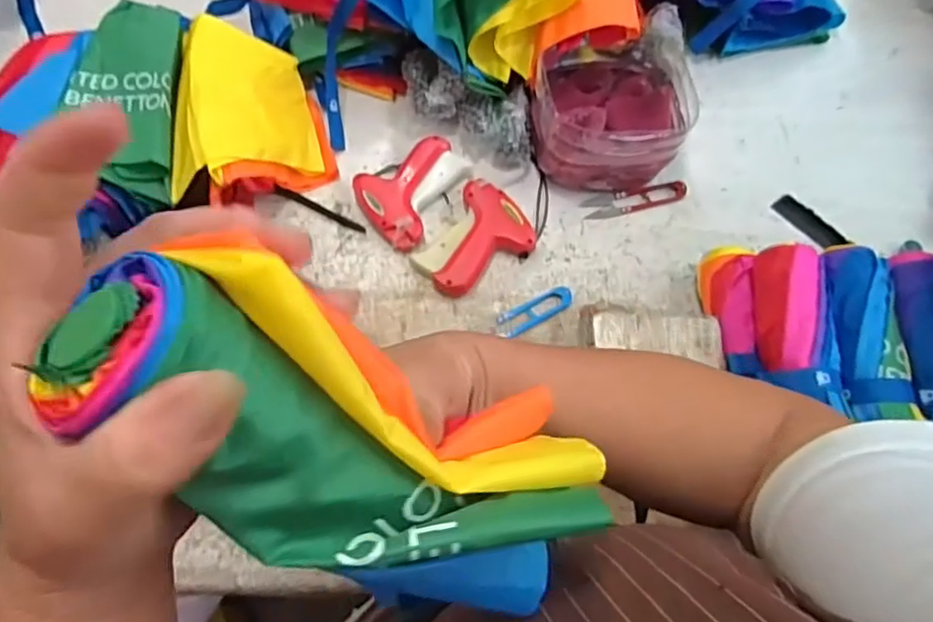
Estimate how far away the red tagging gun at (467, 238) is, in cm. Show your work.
Edge pixels: (514, 201), (434, 287)
True size ≈ 12.0 cm
Apparent size = √((514 − 434)² + (287 − 201)²) = 117 px
Focal length ≈ 600 px
Distance from the camera = focal length × true size / apparent size = 600 × 12.0 / 117 = 61.5 cm
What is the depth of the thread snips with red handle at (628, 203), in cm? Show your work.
Edge pixels: (586, 212), (687, 188)
True size ≈ 11.2 cm
Apparent size = √((687 − 586)² + (212 − 188)²) = 104 px
Distance from the camera = focal length × true size / apparent size = 600 × 11.2 / 104 = 64.6 cm
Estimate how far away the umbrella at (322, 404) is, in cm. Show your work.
Edge pixels: (93, 276), (602, 530)
True size ≈ 17.5 cm
Apparent size = √((602 − 93)² + (530 − 276)²) = 569 px
Distance from the camera = focal length × true size / apparent size = 600 × 17.5 / 569 = 18.5 cm
